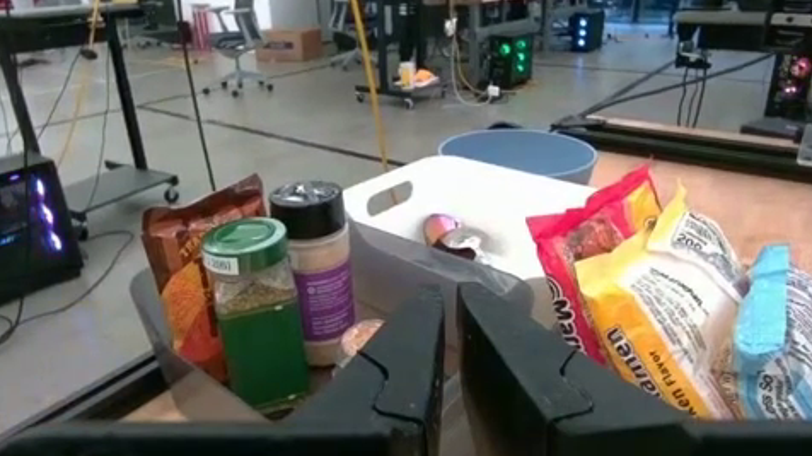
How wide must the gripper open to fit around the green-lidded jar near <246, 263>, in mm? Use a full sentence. The green-lidded jar near <246, 263> is approximately 41 mm in width.
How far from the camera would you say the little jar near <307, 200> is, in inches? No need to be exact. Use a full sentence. Looking through the camera, the little jar near <307, 200> is about 13 in away.
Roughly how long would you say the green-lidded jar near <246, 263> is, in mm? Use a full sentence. The estimate for the length of the green-lidded jar near <246, 263> is 106 mm.
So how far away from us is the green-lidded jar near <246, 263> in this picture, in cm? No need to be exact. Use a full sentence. The depth of the green-lidded jar near <246, 263> is 27 cm.
